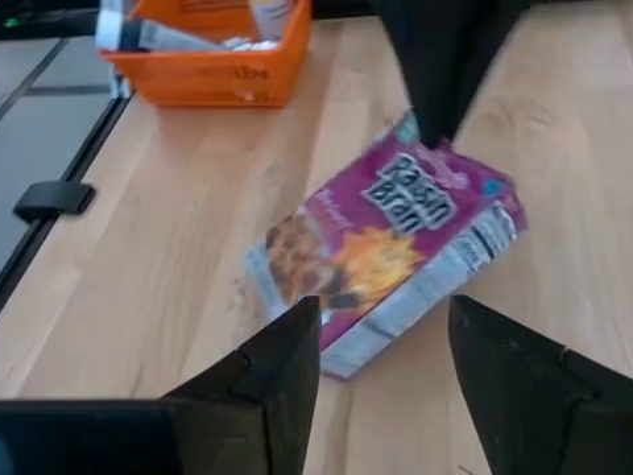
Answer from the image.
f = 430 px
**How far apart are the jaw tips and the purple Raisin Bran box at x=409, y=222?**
3.5 inches

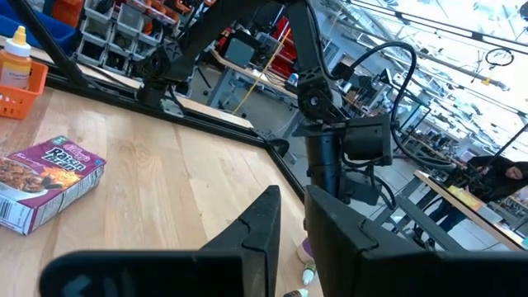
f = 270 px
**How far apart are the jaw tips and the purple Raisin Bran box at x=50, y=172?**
12.7 inches

